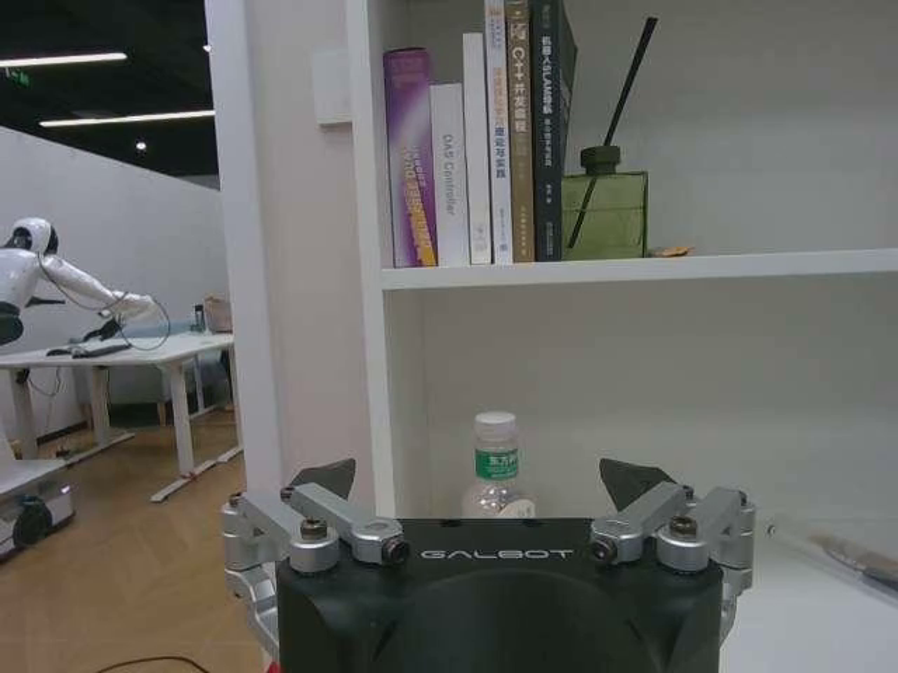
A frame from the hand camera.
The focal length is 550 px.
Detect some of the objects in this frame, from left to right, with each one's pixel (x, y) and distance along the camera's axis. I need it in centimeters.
1. white desk: [180, 349], 306.5 cm
2. purple book: [407, 73], 51.0 cm
3. white book: [446, 100], 50.9 cm
4. white book: [476, 129], 50.6 cm
5. clear plastic bottle: [496, 492], 51.3 cm
6. white book: [496, 39], 49.3 cm
7. brown book: [521, 205], 51.1 cm
8. black book: [553, 45], 49.0 cm
9. green glass diffuser bottle: [605, 211], 56.4 cm

